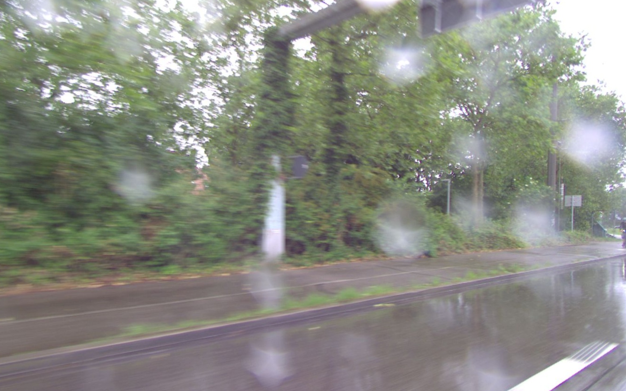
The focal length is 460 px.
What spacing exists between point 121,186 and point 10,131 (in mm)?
2469

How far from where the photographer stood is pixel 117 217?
30.7 feet

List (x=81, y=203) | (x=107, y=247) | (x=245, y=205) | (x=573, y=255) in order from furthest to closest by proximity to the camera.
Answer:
1. (x=573, y=255)
2. (x=245, y=205)
3. (x=81, y=203)
4. (x=107, y=247)

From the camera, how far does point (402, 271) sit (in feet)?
40.5

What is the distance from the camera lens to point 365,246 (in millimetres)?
15281

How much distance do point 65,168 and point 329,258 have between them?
25.4 feet

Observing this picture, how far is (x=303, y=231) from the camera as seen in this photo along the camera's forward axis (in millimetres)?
13320

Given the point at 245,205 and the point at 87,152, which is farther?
the point at 245,205

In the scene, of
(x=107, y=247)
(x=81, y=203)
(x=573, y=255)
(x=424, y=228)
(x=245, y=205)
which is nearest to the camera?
(x=107, y=247)

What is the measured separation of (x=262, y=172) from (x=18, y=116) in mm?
5937

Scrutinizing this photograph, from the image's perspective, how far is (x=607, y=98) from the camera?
42588mm

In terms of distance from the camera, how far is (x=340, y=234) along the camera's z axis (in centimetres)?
1531

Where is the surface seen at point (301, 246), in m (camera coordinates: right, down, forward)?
(-0.37, 1.50, 14.19)

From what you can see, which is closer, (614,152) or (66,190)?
(66,190)

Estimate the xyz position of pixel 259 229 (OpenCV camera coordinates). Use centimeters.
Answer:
(-145, 87, 1241)

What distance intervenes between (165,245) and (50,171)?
290 centimetres

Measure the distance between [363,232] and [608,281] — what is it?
6520 mm

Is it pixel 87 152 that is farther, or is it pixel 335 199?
pixel 335 199

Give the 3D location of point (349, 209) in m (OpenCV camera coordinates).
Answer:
(1.15, 0.44, 15.36)

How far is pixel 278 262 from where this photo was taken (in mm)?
12326

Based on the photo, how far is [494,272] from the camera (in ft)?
42.7

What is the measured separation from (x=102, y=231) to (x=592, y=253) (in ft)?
67.1

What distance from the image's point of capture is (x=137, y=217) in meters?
10.8
